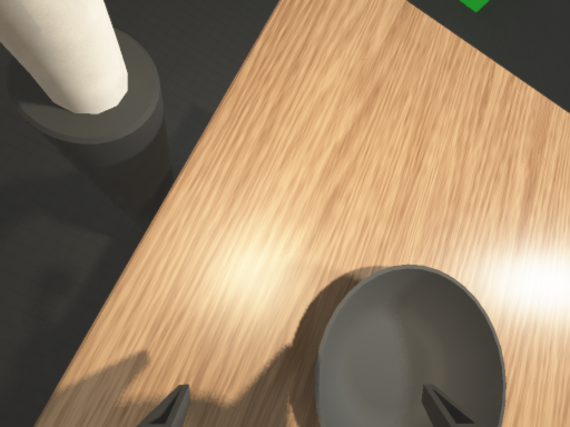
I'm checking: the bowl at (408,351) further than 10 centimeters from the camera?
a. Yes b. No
a.
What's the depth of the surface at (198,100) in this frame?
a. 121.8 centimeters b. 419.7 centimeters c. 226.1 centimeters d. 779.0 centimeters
a.
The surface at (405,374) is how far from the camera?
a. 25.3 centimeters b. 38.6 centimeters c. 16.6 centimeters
a.
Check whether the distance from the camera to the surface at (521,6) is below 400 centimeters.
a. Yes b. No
a.
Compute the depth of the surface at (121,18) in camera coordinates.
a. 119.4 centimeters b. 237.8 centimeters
a.
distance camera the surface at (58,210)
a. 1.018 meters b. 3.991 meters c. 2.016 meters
a.
